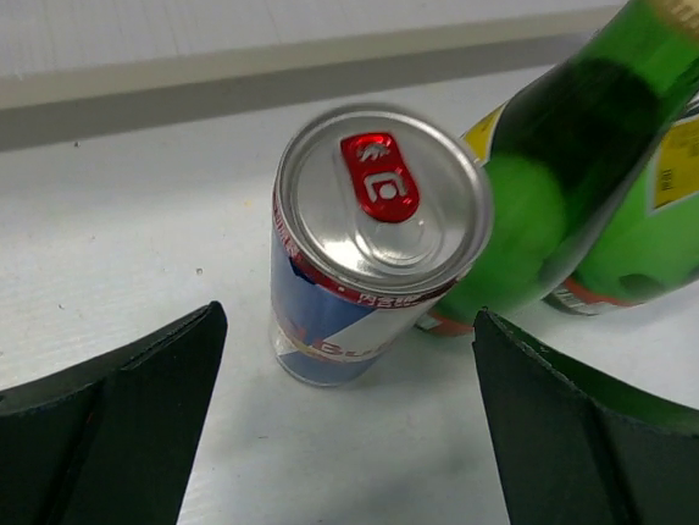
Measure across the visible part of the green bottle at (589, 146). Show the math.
Physical span: about 4.1 cm
Endpoints: (521, 91), (632, 182)
Span in the image = sqrt((632 - 521)^2 + (182 - 91)^2) = 144 px
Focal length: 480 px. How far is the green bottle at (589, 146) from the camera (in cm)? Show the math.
Distance = focal length * physical span / span in the image = 480 * 4.1 / 144 = 13.7 cm
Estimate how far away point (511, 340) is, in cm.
11.4
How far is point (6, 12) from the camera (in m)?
0.189
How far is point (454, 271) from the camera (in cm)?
11.1
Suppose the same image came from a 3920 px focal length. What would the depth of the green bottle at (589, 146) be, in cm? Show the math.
Distance = focal length * physical span / span in the image = 3920 * 4.1 / 144 = 111.6 cm
